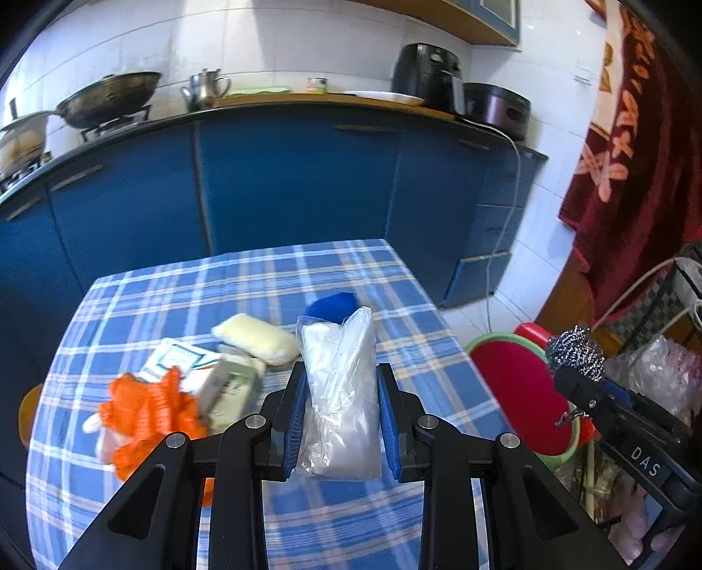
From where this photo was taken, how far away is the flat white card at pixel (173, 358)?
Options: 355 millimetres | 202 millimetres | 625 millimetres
202 millimetres

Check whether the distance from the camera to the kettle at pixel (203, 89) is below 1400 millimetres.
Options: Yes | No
Yes

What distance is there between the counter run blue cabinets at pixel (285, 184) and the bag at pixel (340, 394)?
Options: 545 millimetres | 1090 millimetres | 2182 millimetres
545 millimetres

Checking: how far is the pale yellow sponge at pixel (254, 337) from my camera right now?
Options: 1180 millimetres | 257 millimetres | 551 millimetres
257 millimetres

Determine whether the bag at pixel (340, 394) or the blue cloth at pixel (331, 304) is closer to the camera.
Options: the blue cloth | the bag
the bag

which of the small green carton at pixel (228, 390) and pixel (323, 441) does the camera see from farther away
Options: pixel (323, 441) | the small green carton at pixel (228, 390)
the small green carton at pixel (228, 390)

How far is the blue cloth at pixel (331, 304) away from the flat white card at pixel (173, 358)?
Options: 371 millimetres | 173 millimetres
173 millimetres

